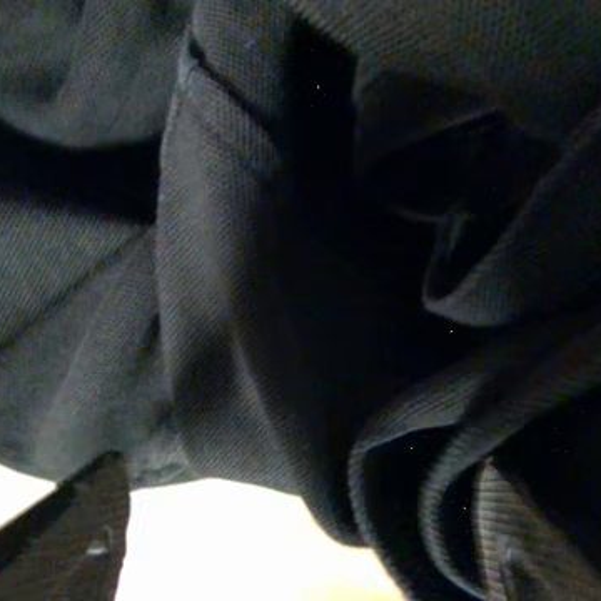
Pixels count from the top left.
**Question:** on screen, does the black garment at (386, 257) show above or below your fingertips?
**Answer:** Above

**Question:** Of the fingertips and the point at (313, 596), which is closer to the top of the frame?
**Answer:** The fingertips

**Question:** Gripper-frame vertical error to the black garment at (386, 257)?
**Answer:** Up 3.5 cm

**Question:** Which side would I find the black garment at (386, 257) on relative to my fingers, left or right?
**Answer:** Right

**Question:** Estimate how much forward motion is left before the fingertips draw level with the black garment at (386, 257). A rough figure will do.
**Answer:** 1 inch

